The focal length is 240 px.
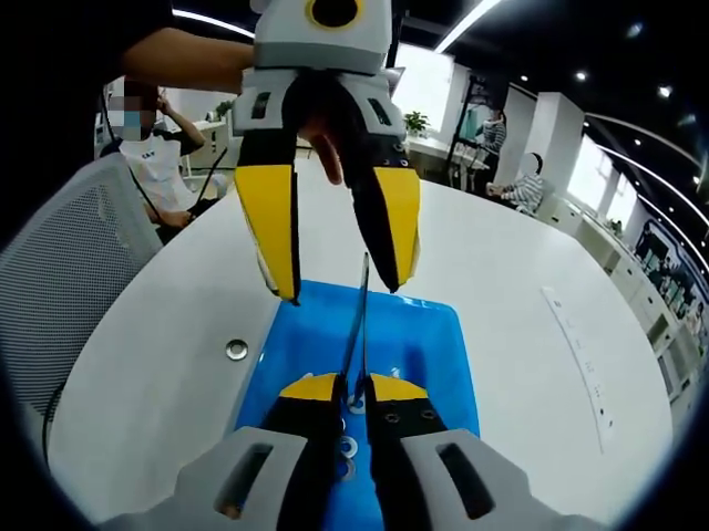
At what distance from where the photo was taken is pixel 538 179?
1.473 m

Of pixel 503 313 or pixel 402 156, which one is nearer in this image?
pixel 402 156

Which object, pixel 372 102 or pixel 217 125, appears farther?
pixel 217 125

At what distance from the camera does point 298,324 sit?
169 millimetres

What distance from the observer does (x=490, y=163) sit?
1.811 meters

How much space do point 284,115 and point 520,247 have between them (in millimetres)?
515

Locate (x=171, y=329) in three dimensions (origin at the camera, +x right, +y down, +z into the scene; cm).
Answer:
(-16.5, 5.3, 15.6)

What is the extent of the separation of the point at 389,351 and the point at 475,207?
53.2cm

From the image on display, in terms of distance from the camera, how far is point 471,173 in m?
1.907

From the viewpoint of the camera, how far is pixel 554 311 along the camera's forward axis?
262mm

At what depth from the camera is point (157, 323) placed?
155mm

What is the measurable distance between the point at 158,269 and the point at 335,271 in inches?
8.58

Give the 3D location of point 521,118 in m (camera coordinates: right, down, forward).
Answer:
(2.941, -2.701, 2.716)

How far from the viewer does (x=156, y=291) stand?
0.595ft

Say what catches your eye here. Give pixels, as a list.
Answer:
- tweezers (359, 320)

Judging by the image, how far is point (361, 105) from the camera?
0.307 ft

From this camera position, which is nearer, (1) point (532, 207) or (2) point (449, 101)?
(1) point (532, 207)

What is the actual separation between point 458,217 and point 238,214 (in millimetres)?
426
